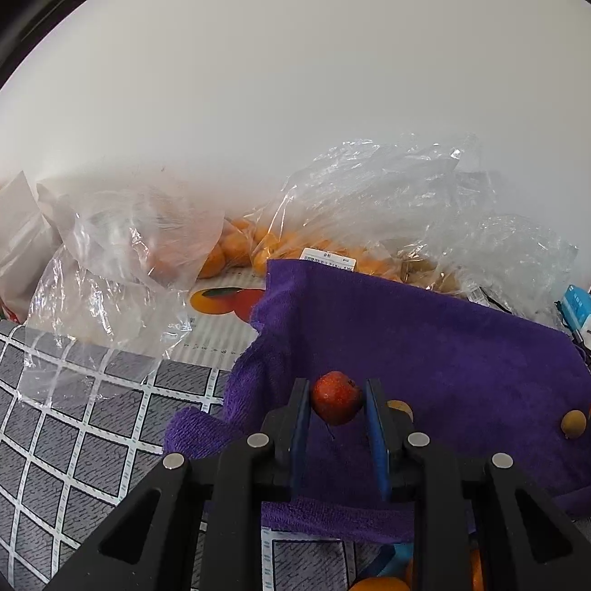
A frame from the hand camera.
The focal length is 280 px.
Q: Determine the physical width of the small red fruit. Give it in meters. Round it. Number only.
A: 0.02
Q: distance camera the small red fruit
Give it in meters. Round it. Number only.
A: 0.11
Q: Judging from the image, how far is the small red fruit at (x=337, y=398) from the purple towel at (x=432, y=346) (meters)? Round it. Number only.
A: 0.16
